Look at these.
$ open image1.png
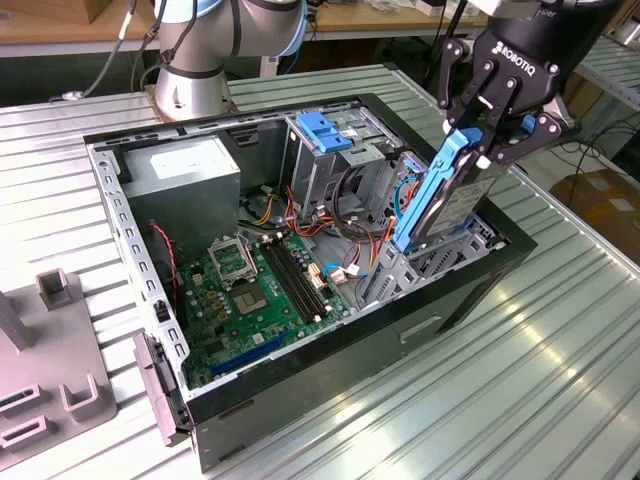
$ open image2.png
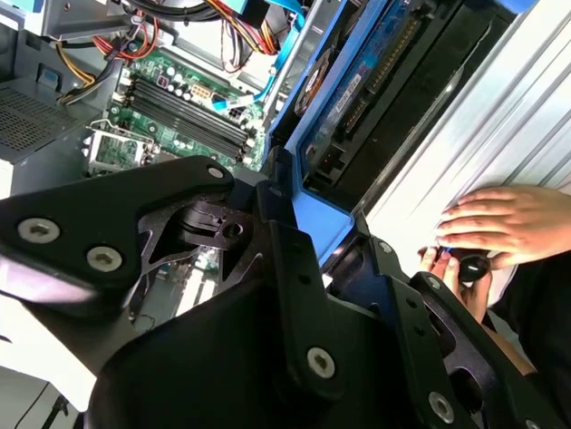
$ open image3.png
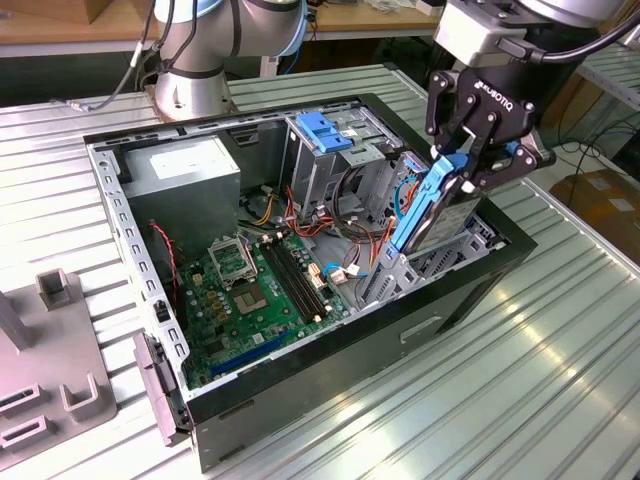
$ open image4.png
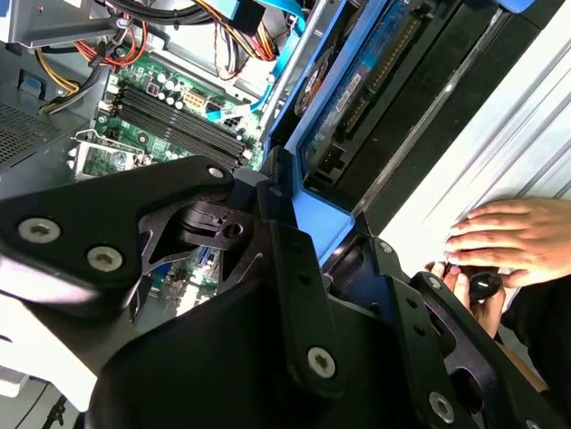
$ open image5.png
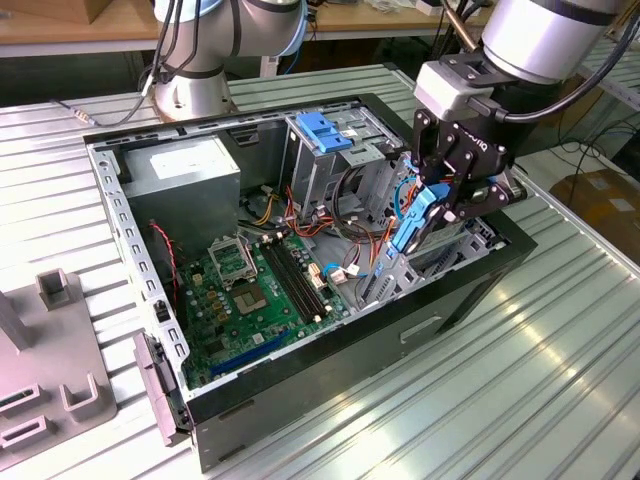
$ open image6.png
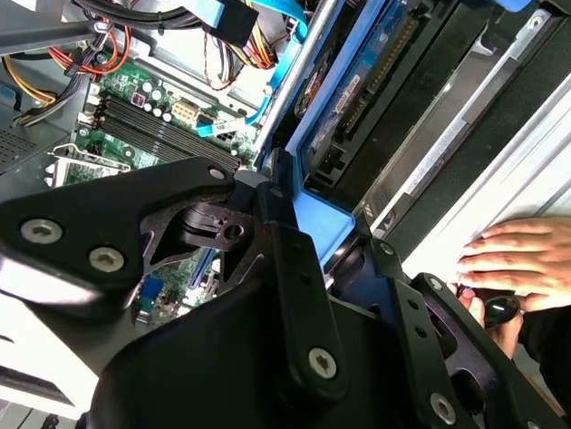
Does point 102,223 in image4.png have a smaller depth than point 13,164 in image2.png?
Yes
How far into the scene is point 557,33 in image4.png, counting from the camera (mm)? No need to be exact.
333
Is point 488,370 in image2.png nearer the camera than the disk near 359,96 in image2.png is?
Yes
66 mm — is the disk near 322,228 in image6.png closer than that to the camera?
No
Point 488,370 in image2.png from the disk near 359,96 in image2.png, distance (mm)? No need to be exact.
93
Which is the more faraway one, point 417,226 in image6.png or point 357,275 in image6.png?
point 417,226 in image6.png
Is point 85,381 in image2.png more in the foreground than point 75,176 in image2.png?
Yes
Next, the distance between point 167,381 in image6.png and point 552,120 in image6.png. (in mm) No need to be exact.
406
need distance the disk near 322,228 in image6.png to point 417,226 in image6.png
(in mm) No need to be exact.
78
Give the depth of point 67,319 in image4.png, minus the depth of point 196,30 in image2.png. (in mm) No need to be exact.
-296
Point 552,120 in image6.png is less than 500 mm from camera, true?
Yes
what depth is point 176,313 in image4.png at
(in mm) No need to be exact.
431
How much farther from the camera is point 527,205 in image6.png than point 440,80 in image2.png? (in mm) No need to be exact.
264
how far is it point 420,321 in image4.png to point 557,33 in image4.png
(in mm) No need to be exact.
384
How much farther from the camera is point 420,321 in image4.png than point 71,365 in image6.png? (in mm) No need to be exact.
28
